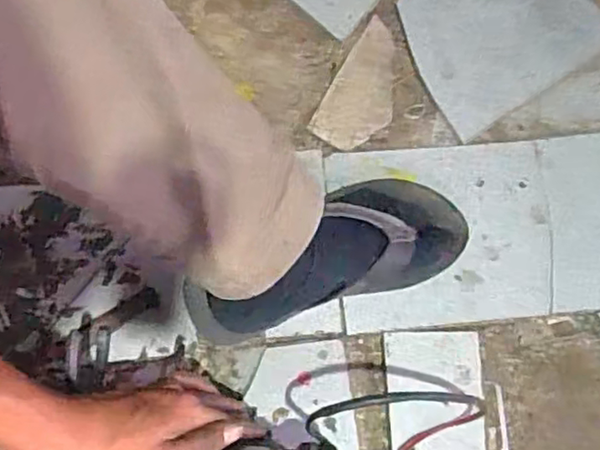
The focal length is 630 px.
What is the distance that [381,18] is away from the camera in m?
0.719

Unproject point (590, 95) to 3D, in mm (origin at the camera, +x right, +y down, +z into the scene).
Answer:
(312, -139, 680)

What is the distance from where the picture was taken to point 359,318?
1.972 feet

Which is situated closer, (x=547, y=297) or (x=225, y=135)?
(x=225, y=135)

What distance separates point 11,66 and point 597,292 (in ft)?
1.784

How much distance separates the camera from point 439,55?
699mm

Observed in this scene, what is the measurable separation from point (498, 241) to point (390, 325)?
13.8 centimetres

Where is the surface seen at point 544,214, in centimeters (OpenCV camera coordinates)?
(24.4, -1.1, 63.6)

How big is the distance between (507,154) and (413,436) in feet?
0.980

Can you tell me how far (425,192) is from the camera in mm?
623

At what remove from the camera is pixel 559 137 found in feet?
2.177

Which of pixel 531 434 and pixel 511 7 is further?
pixel 511 7

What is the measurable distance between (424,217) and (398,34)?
0.235 metres

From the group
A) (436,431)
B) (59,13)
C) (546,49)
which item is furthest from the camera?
(546,49)

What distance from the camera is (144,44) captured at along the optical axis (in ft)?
1.089

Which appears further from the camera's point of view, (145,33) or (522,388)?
(522,388)

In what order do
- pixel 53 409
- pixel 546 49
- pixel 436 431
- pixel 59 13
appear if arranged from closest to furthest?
pixel 59 13, pixel 53 409, pixel 436 431, pixel 546 49

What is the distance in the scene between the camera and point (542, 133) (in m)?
0.671

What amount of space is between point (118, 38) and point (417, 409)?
16.43 inches

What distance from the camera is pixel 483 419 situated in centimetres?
56.6

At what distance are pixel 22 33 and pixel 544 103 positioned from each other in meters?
0.551

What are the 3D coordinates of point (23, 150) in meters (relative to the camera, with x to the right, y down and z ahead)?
(-0.146, -0.039, 0.330)

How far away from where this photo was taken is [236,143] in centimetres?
40.9
